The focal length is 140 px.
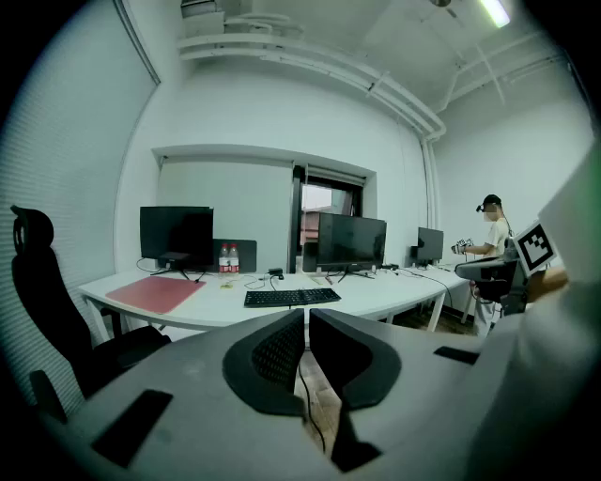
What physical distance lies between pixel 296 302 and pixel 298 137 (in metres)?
1.25

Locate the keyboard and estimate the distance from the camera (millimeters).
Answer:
[292, 296], 625 millimeters

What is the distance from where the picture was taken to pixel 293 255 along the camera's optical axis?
1.33 m

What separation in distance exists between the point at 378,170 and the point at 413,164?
802mm

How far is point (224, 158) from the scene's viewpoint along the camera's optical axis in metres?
1.05

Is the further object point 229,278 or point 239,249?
point 239,249

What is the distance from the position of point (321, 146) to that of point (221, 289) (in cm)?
133.8

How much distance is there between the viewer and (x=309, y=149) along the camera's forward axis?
1.10 meters

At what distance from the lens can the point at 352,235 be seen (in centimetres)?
97.7

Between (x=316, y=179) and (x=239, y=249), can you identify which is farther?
(x=316, y=179)

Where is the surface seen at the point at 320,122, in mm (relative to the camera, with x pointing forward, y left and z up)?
(1123, -168, 1122)

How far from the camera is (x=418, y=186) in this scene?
5.093 ft

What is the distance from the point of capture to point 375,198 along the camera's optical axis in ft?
4.40

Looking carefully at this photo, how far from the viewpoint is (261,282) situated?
83.5 centimetres

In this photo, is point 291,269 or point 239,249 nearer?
point 239,249

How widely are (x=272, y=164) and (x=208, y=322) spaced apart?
4.061ft

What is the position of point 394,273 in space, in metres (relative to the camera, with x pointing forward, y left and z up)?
(1.101, -0.804, -0.298)

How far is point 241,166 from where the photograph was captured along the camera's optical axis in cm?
110.1

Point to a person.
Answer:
(489, 240)
